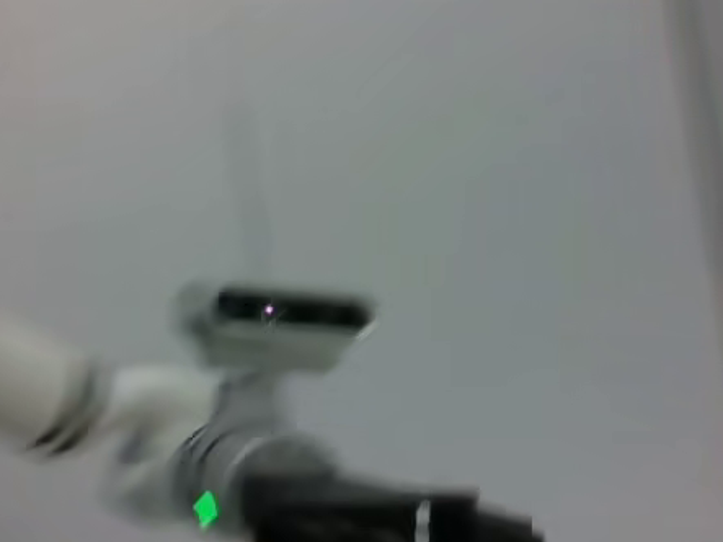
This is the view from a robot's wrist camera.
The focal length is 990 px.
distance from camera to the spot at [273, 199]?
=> 83.4 cm
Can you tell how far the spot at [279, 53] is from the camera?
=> 84.1 cm
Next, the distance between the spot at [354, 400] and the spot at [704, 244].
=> 35.5 cm
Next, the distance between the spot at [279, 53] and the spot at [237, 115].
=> 6.5 cm
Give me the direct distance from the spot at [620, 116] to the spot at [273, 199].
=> 32.9 cm
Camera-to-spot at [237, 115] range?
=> 83.0 cm
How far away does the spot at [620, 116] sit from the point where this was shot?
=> 90.5 cm
